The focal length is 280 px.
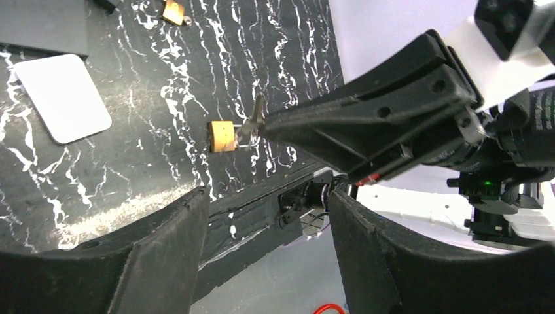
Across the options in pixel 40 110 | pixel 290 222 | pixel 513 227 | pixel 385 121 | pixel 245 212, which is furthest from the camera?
pixel 290 222

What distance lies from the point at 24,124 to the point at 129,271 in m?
0.40

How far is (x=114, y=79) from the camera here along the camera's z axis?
417mm

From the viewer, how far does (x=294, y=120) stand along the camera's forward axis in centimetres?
18.9

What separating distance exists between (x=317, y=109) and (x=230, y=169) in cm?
38.3

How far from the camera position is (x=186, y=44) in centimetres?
49.6

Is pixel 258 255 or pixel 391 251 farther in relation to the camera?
pixel 258 255

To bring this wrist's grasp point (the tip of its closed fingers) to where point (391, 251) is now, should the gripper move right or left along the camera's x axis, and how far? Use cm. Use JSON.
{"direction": "right", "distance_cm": 3.3}

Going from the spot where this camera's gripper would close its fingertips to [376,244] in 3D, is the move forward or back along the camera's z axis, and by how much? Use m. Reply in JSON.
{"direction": "back", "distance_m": 0.069}

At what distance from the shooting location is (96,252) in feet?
0.21

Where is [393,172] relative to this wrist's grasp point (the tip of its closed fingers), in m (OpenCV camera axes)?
(0.091, -0.008, 0.057)

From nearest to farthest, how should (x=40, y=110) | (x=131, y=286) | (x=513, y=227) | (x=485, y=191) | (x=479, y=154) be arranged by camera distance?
1. (x=131, y=286)
2. (x=479, y=154)
3. (x=485, y=191)
4. (x=40, y=110)
5. (x=513, y=227)

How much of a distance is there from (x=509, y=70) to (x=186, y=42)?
0.47 m

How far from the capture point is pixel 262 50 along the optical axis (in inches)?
24.20

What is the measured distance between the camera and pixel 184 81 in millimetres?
492

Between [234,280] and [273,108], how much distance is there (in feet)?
1.20

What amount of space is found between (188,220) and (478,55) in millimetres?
182

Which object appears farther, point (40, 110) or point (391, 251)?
point (40, 110)

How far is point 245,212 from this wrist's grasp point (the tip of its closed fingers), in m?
0.44

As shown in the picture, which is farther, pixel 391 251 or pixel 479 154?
pixel 479 154

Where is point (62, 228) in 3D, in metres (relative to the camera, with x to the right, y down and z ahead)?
(-0.279, 0.091, 0.371)

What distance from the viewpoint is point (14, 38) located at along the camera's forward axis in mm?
326

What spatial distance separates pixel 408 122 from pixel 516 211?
180mm

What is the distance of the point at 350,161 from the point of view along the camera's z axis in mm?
219

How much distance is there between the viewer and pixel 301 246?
677mm

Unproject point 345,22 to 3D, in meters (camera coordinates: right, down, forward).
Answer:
(0.208, -0.388, 0.795)

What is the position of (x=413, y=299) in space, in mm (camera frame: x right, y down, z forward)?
(31, 30, 60)
